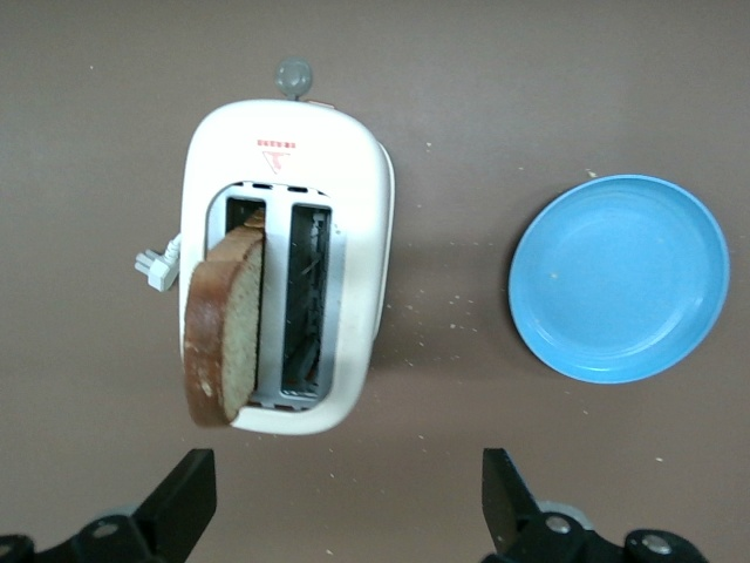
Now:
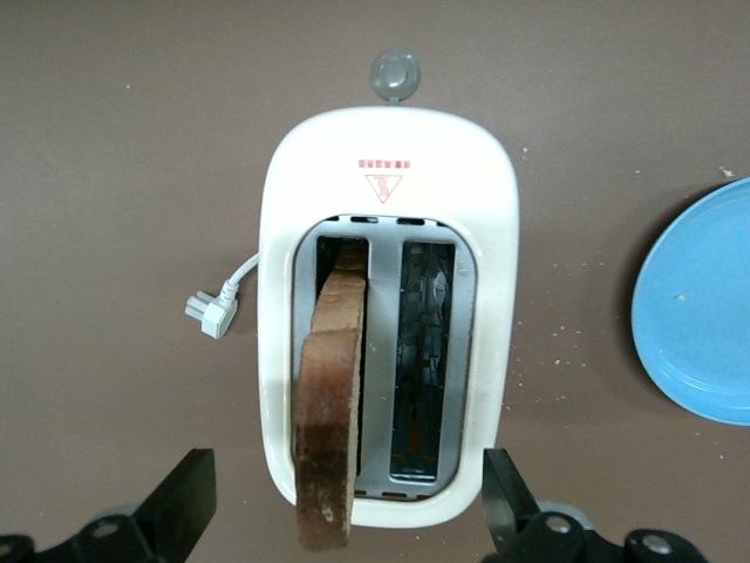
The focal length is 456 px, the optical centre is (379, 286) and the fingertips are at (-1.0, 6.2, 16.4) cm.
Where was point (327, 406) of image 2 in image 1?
[207, 309]
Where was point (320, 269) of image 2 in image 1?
[229, 223]
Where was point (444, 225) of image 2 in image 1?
[323, 194]
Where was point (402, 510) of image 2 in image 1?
[288, 418]
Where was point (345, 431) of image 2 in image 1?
[219, 327]
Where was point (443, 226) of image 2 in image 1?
[322, 195]
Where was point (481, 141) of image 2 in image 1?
[352, 132]
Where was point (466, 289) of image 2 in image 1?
[340, 244]
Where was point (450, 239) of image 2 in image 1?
[328, 205]
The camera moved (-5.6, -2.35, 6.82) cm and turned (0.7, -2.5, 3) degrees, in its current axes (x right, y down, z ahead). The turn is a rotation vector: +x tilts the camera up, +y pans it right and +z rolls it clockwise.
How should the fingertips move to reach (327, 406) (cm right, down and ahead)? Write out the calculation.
In image 1: (207, 309)
Lens distortion: small
Corrected for the turn = (207, 309) rotated by (-0.7, 2.5, -3) degrees = (231, 323)
Parallax in x = 231 - 327 = -96 px
Pixels from centre = 231 - 379 = -148 px
Depth = (focal length * move right - pixels from centre * move ahead) / parallax = (456 * (-5.6) - (-148) * 6.82) / (-96) = (-2553.6 - (-1009.36)) / (-96) = -1544.24 / (-96) = 16.1 cm
Right of the camera = (x - centre x) * depth / focal length = (327 - 379) * 16.1 / 456 = -1.8 cm
Down from the camera = (y - centre y) * depth / focal length = (406 - 286) * 16.1 / 456 = 4.2 cm
From the fingertips = (right, down, depth) - fingertips = (-1.8, 4.2, 16.1) - (-1.0, 6.2, 16.4) = (-0.8, -2.0, -0.3) cm
Between the fingers? no
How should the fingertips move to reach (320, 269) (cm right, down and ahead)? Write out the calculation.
In image 1: (229, 223)
Lens distortion: small
Corrected for the turn = (229, 223) rotated by (-0.7, 2.5, -3) degrees = (248, 237)
Parallax in x = 248 - 320 = -72 px
Pixels from centre = 248 - 379 = -131 px
Depth = (focal length * move right - pixels from centre * move ahead) / parallax = (456 * (-5.6) - (-131) * 6.82) / (-72) = (-2553.6 - (-893.42)) / (-72) = -1660.18 / (-72) = 23.1 cm
Right of the camera = (x - centre x) * depth / focal length = (320 - 379) * 23.1 / 456 = -3.0 cm
Down from the camera = (y - centre y) * depth / focal length = (269 - 286) * 23.1 / 456 = -0.9 cm
From the fingertips = (right, down, depth) - fingertips = (-3.0, -0.9, 23.1) - (-1.0, 6.2, 16.4) = (-2.0, -7.1, 6.7) cm
Between the fingers? no
